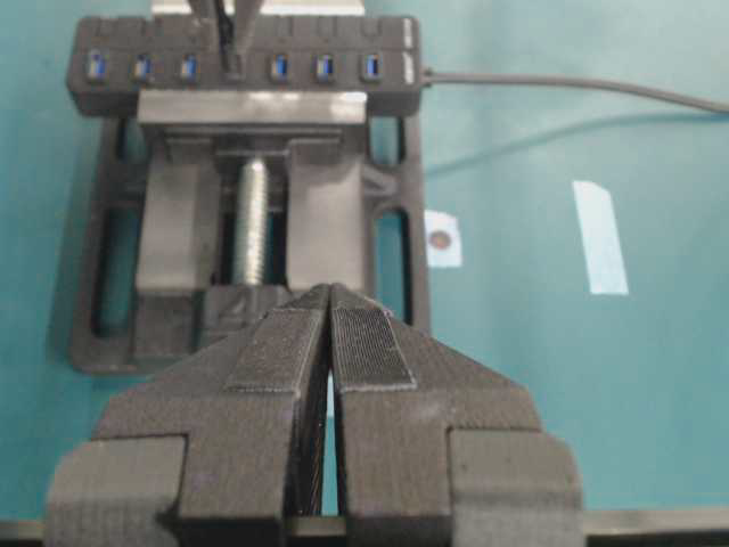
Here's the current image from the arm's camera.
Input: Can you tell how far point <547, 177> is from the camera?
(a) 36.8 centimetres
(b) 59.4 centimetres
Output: a
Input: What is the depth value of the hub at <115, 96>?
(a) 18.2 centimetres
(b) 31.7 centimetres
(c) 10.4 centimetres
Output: b
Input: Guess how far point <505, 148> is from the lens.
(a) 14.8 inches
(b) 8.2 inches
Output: a
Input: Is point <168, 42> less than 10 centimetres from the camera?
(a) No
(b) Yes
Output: a
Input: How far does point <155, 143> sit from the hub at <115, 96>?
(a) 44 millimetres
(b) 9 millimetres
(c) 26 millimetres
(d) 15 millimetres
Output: c
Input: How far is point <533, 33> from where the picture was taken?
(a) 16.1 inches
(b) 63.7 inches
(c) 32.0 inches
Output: a
